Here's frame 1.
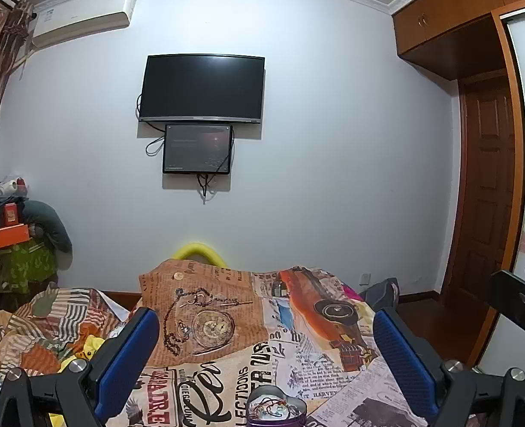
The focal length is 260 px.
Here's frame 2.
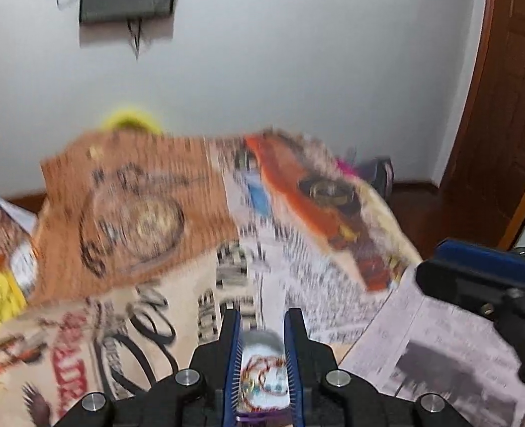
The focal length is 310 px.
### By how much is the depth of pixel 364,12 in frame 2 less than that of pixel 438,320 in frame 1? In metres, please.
0.32

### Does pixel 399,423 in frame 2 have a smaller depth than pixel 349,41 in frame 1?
yep

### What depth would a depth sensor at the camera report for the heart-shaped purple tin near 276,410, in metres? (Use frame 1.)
0.33

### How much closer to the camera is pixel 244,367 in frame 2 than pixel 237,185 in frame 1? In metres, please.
1.33

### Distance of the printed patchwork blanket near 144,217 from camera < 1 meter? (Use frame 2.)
yep

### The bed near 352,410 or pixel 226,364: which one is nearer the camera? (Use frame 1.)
bed near 352,410

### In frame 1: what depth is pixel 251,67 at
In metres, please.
1.42

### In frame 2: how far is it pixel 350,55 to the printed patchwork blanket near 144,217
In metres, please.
1.39

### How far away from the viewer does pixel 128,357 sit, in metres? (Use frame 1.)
0.08

